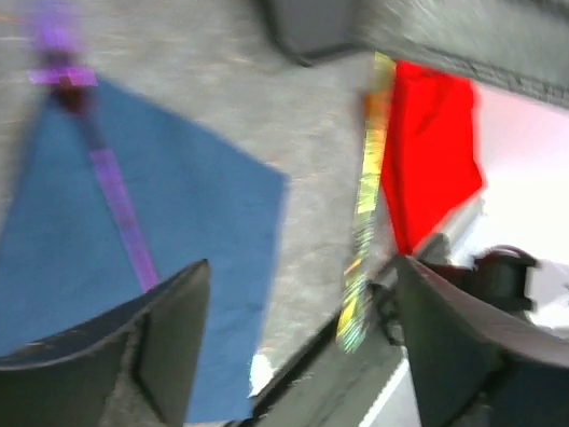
In the comparison between pixel [209, 23] and pixel [374, 152], the closer to the camera is pixel [209, 23].
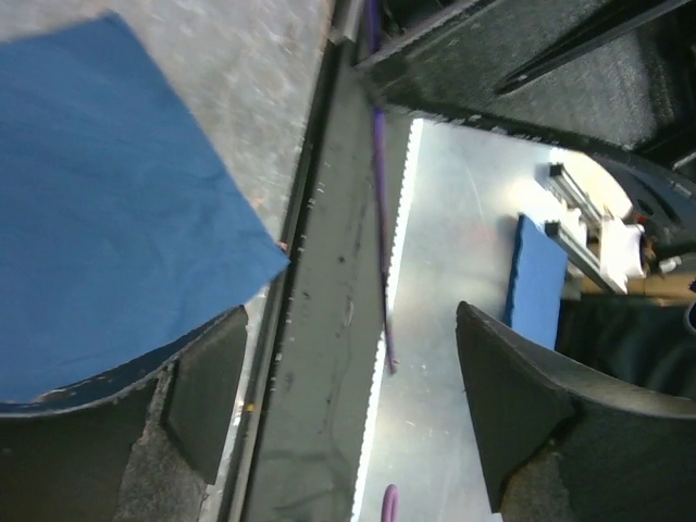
In the comparison between pixel [472, 147] and pixel [456, 37], the closer to the camera is pixel [456, 37].
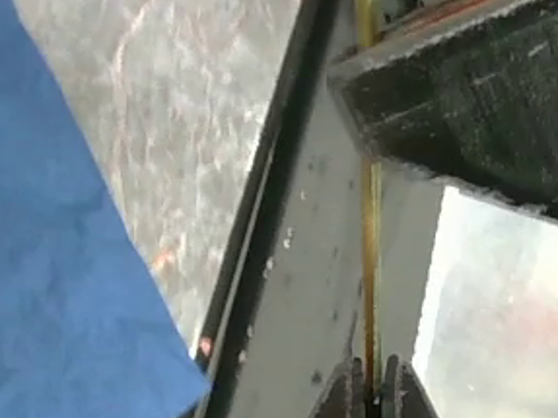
In the comparison between pixel [226, 277] and pixel [0, 308], the closer to the camera is pixel [0, 308].
